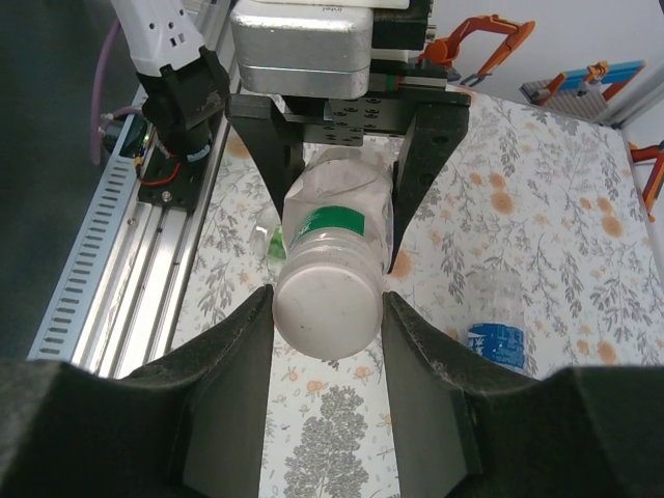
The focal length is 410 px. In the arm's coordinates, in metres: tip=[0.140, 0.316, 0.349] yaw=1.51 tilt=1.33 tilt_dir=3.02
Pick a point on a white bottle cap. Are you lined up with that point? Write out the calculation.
White bottle cap: pixel (328, 295)
Spot straight below the gripper: (329, 299)
Offset right in the image ≈ -0.002 m
Offset up in the image ≈ -0.001 m
Image right, in the arm's axes = (cos(yaw), sin(yaw)) = (cos(1.51), sin(1.51)) = (0.061, 0.998)
Image up, in the arm's axes = (-sin(yaw), cos(yaw)) = (-0.998, 0.061)
Move = offset right × image right + offset up × image up = -0.002 × (0.061, 0.998) + (-0.001) × (-0.998, 0.061) = (0.001, -0.002) m
New position = tip + move = (0.140, 0.316) + (0.001, -0.002) = (0.141, 0.314) m
Length of the move = √(0.001² + (-0.002)²) = 0.002 m
Lined up (within 0.02 m)? 0.002 < 0.02, so yes
